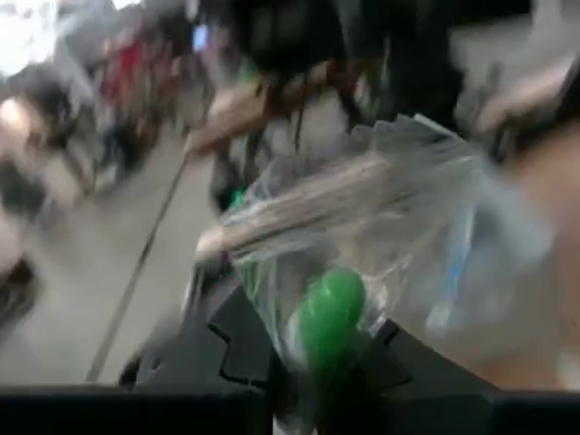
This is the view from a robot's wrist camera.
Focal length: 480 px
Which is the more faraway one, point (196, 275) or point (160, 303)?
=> point (160, 303)
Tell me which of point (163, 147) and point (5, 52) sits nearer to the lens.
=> point (5, 52)
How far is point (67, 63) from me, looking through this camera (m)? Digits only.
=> 4.17
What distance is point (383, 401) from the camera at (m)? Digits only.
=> 0.06
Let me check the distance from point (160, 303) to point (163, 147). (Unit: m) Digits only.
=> 2.46
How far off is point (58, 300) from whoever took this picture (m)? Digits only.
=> 3.55
